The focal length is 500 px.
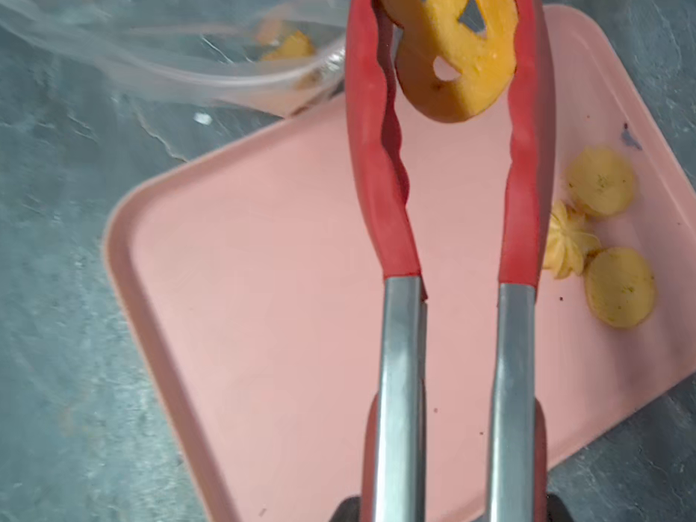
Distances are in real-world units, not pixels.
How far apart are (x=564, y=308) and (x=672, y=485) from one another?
10.8 cm

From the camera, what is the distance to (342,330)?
276 millimetres

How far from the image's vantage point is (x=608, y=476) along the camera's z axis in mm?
253

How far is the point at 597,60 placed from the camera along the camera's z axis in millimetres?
289

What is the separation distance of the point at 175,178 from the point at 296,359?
111mm

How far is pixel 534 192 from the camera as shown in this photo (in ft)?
0.280

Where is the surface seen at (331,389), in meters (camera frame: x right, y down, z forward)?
(-0.006, 0.062, 0.271)

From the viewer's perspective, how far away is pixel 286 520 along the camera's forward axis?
0.862ft

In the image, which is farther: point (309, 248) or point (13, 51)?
point (13, 51)

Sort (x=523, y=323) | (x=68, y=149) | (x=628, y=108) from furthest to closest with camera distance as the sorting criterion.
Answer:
(x=68, y=149), (x=628, y=108), (x=523, y=323)

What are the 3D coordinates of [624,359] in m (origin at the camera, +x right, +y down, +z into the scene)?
(0.156, 0.052, 0.258)

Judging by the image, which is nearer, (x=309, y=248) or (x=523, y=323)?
(x=523, y=323)

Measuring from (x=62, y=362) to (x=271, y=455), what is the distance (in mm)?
114

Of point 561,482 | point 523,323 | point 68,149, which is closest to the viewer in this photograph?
point 523,323

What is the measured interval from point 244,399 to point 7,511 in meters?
0.115

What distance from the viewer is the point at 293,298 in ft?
0.924

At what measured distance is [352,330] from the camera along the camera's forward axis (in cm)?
27.6

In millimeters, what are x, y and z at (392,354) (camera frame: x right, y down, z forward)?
(7, 13, 77)

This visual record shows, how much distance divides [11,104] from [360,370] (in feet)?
0.768

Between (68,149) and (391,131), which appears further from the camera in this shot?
(68,149)

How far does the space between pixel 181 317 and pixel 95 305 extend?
4.4 cm

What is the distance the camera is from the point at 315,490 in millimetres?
264

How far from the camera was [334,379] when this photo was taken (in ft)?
0.892
